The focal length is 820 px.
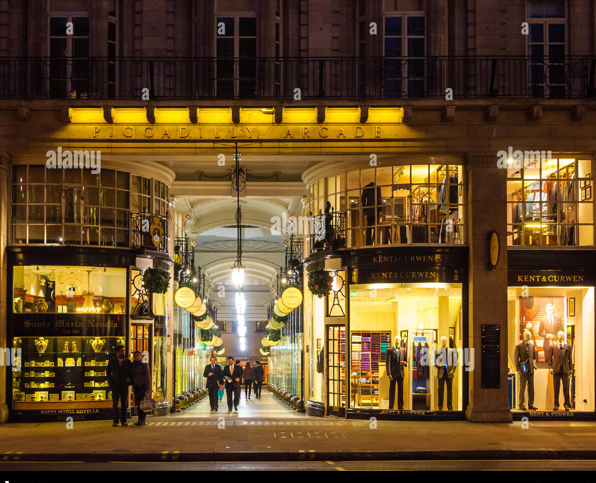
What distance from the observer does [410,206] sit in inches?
802

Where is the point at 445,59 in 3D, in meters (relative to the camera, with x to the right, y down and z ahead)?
(3.73, -4.58, 20.74)

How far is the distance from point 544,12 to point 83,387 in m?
15.1

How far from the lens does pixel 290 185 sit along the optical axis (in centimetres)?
2661

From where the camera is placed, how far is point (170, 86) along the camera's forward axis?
818 inches

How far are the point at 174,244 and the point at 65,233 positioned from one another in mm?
7712

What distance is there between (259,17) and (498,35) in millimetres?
6090

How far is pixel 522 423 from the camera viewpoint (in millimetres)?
19223

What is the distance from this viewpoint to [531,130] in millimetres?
20107

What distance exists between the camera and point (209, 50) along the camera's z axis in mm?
20973

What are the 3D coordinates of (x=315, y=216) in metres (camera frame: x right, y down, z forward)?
(0.49, -0.68, 22.60)

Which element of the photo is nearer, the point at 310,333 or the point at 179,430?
the point at 179,430

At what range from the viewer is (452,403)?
20.5m

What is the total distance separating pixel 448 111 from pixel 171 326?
35.6ft

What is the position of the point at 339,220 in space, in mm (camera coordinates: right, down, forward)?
(1098, -559, 21585)

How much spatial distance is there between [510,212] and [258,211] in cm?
1683

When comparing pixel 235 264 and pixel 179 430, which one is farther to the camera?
pixel 235 264

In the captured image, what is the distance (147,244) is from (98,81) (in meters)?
4.37

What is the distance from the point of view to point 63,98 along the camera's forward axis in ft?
65.6

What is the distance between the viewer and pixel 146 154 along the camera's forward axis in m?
20.4
